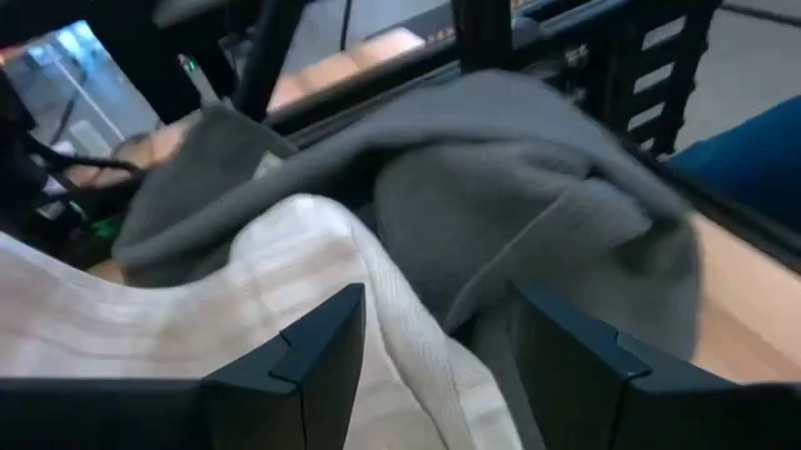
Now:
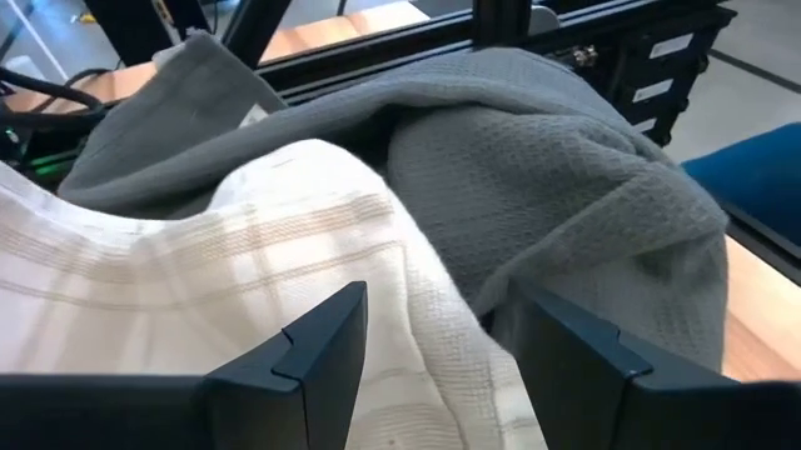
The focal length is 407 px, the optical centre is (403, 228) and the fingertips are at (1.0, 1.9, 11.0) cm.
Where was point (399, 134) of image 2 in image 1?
[381, 174]
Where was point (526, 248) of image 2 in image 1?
[484, 265]
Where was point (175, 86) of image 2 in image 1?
[197, 152]
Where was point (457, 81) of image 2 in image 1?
[423, 122]
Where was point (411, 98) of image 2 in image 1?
[385, 141]
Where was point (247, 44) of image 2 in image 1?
[257, 97]
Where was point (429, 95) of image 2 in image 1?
[400, 137]
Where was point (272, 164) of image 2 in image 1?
[269, 222]
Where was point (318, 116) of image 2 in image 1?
[311, 166]
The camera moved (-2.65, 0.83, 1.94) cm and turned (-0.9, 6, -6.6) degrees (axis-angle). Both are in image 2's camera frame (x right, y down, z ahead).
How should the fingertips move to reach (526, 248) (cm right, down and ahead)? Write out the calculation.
Same point in image 1: (484, 265)
Lens distortion: small
Without the rotation = (484, 265) rotated by (0.9, -6, 6.6) degrees = (436, 265)
Disparity in x = 436 − 526 = -90 px
Pixels from centre = 436 − 403 = 33 px
Depth = (focal length × move right − pixels from centre × move ahead) / disparity = (407 × (-2.65) − 33 × 1.94) / (-90) = (-1078.55 − 64.02) / (-90) = -1142.57 / (-90) = 12.7 cm
Right of the camera = (x − centre x) × depth / focal length = (526 − 403) × 12.7 / 407 = 3.8 cm
Down from the camera = (y − centre y) × depth / focal length = (248 − 228) × 12.7 / 407 = 0.6 cm
From the fingertips = (right, down, depth) − fingertips = (3.8, 0.6, 12.7) − (1.0, 1.9, 11.0) = (2.8, -1.3, 1.7) cm
Between the fingers? no
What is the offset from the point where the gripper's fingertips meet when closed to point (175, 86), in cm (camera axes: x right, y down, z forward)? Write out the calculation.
Same point in image 1: (197, 152)
Lens distortion: small
Without the rotation = (197, 152) rotated by (0.9, -6, 6.6) degrees = (151, 113)
Disparity in y = 113 − 86 = 27 px
Pixels from centre = 113 − 228 = -115 px
Depth = (focal length × move down − pixels from centre × move ahead) / disparity = (407 × 0.83 − (-115) × 1.94) / 27 = (337.81 − (-223.1)) / 27 = 560.91 / 27 = 20.8 cm
Right of the camera ≈ -11.8 cm
Down from the camera ≈ -7.4 cm
From the fingertips = (right, down, depth) − fingertips = (-11.8, -7.4, 20.8) − (1.0, 1.9, 11.0) = (-12.8, -9.3, 9.8) cm
Between the fingers? no
